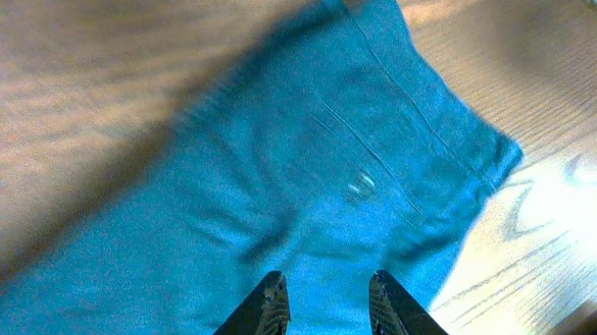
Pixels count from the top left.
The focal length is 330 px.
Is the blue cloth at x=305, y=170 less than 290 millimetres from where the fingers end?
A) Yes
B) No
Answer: A) Yes
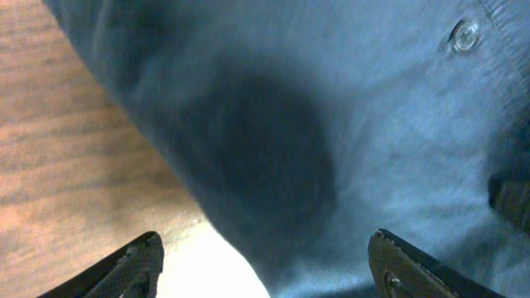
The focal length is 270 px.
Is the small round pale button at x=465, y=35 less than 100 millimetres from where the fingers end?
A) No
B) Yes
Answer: A) No
